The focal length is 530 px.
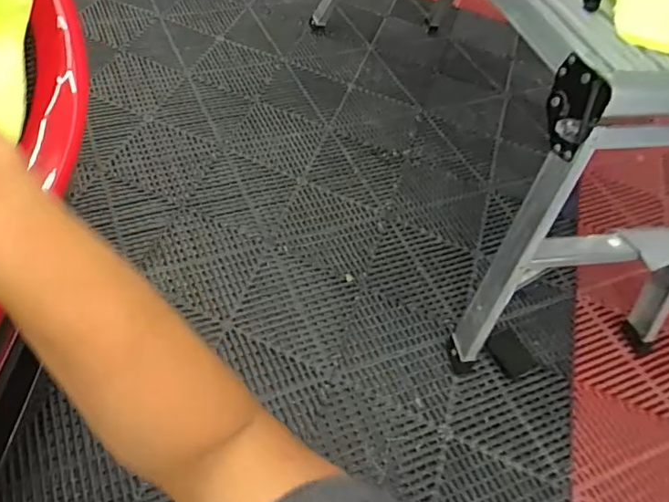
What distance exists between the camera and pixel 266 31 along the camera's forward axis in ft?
4.875

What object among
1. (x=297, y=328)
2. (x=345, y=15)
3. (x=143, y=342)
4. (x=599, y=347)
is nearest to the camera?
(x=143, y=342)

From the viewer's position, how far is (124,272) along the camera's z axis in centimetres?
26.0

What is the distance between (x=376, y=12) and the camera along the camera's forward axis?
158.5 cm

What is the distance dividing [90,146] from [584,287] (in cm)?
107.2

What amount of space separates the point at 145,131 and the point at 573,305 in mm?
985

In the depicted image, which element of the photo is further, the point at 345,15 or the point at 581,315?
the point at 345,15

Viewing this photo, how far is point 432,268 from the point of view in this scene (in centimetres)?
114.2

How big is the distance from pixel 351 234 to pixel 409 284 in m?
0.151

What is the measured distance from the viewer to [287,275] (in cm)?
103.7

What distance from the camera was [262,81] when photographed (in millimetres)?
1358

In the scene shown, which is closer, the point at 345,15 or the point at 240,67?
the point at 240,67

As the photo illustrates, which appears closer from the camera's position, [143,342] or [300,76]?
[143,342]

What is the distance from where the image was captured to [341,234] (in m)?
1.131

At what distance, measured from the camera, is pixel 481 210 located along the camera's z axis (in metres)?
1.255

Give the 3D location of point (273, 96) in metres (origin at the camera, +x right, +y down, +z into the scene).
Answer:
(-0.158, -0.401, 1.333)

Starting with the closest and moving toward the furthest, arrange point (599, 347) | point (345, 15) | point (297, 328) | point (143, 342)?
point (143, 342) → point (297, 328) → point (599, 347) → point (345, 15)

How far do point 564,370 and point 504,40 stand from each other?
102.0 cm

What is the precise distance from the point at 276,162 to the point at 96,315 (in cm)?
99.0

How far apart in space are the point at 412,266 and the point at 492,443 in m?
0.340

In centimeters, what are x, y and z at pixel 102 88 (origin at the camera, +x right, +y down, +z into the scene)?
(-57.1, -39.9, 120.0)

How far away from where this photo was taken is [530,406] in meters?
1.033

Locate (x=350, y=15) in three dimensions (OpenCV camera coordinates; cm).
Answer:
(4.9, -71.3, 157.3)
